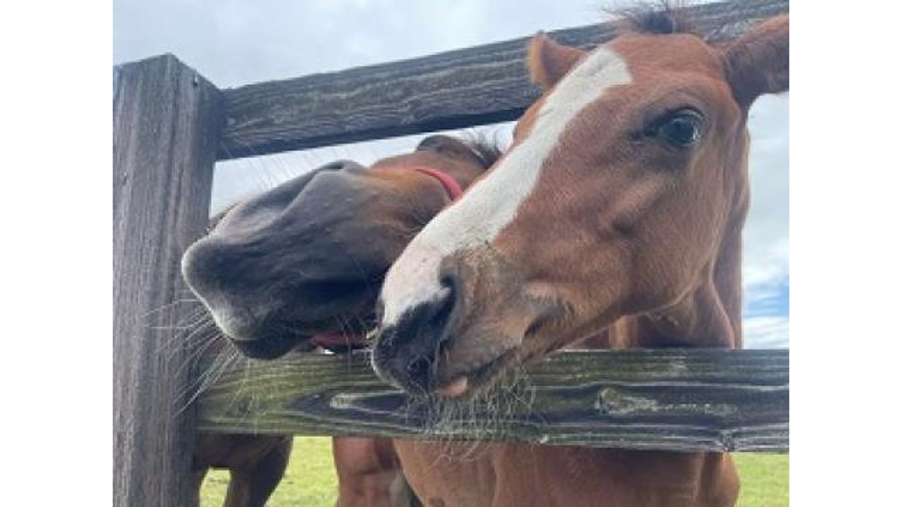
What depth would a depth sensor at the camera report for the wooden plank located at (529, 404)? Roughly is fine. -> approximately 1.9 meters
